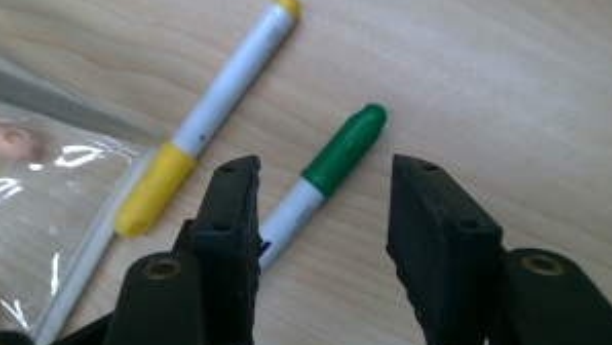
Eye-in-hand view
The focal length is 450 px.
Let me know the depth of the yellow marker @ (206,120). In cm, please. Close to 20.5 centimeters.
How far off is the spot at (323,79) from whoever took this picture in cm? Somewhere near 21.7 centimeters.
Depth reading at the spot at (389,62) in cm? I'd say 21.6 centimeters.
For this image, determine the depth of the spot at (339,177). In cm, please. It's 20.1 centimeters away.
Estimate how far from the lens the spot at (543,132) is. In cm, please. 21.0 centimeters from the camera.
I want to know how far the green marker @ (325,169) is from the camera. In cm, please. Maybe 19.8 centimeters.
